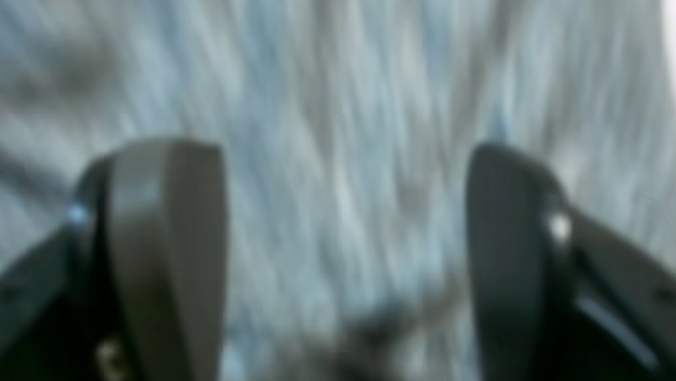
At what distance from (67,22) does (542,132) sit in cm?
11.5

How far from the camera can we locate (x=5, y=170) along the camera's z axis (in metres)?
0.154

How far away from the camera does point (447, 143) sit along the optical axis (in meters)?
0.159

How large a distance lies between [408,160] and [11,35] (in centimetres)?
9.6

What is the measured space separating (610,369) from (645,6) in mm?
124

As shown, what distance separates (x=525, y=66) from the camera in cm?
16.7

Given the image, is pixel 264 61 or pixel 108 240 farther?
pixel 264 61

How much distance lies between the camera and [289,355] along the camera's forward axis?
0.148m

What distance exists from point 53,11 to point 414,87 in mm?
86

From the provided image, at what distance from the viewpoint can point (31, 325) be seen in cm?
7.5

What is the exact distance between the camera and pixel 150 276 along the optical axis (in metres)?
0.083

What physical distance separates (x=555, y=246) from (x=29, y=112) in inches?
4.91

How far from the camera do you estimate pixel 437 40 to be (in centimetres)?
16.5

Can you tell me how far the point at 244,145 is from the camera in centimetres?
15.9

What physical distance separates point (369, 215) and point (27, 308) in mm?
87

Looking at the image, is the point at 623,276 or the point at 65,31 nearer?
the point at 623,276

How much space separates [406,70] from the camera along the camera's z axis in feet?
0.535

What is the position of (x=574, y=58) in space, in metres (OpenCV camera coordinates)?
(0.058, -0.032, 0.168)

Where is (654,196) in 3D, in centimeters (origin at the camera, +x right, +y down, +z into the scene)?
(7.6, 0.2, 16.3)

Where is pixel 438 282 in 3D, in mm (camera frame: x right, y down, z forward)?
(22, 21, 149)
